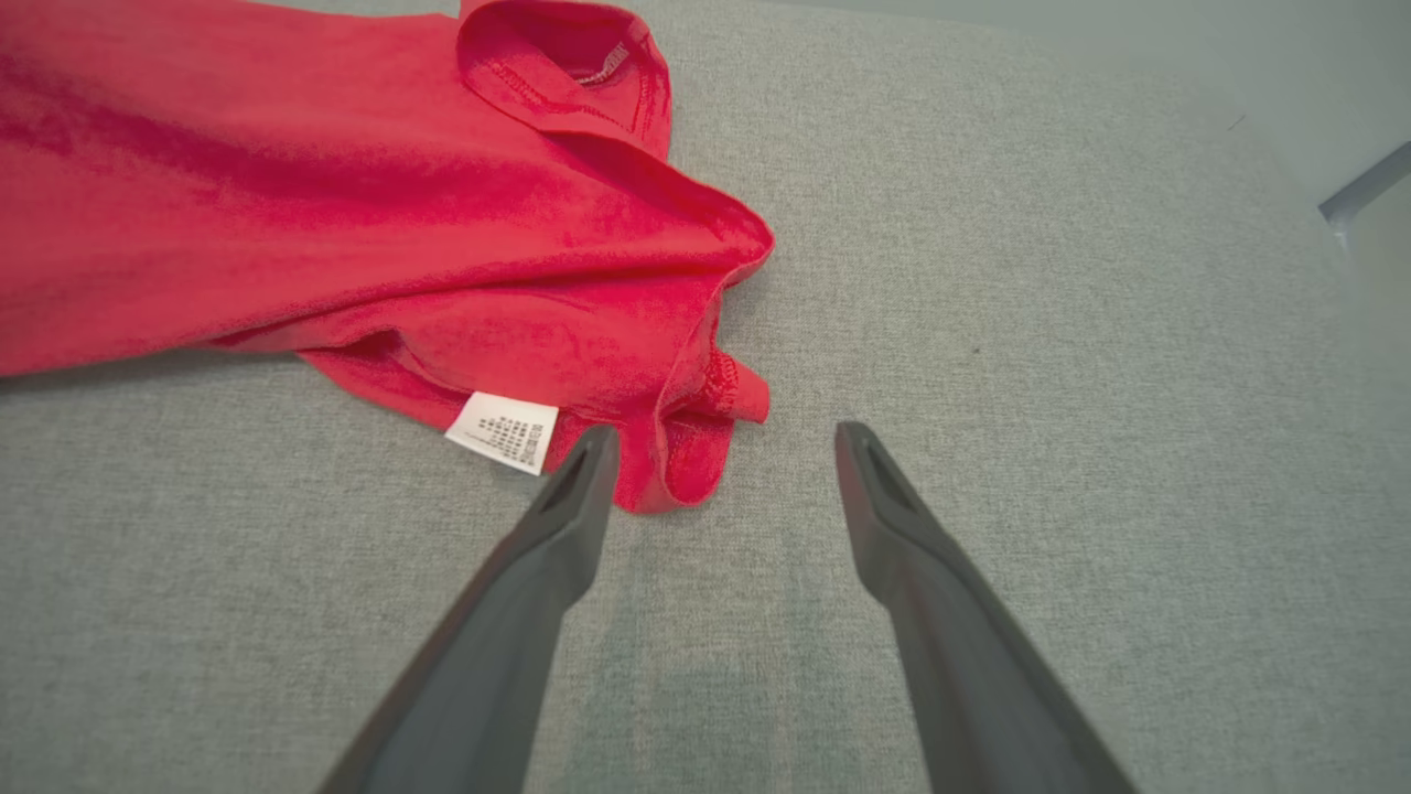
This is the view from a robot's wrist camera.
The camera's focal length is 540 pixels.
Which 3D move takes the small white label at (x=502, y=428) to the garment at (x=375, y=194), stated as camera left/right, up/down and forward/back distances?
(1) 5.4 centimeters to the left, 7.9 centimeters up and 2.4 centimeters forward (2) 5.4 centimeters to the right, 7.9 centimeters up and 2.4 centimeters forward (3) 5.4 centimeters to the left, 7.9 centimeters down and 2.4 centimeters forward (4) 5.4 centimeters to the right, 7.9 centimeters down and 2.4 centimeters forward
Answer:
1
Is the small white label narrower than a width of 3 centimeters?
(1) Yes (2) No
Answer:
1
